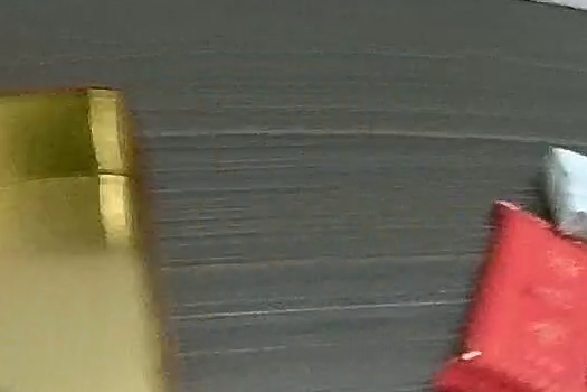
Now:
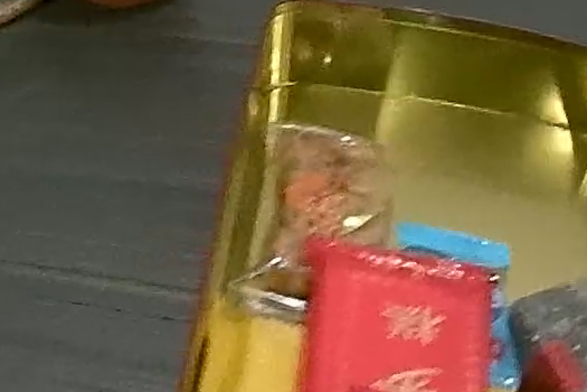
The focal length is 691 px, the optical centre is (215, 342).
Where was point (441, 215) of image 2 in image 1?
out of view
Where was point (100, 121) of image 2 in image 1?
out of view
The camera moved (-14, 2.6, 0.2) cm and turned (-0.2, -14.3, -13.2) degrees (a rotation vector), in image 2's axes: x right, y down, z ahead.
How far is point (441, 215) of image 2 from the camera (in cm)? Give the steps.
Same point in image 1: out of view, so can't triangulate
Depth ≈ 25.5 cm
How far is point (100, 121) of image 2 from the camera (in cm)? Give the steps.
Same point in image 1: out of view, so can't triangulate
Depth ≈ 29.1 cm
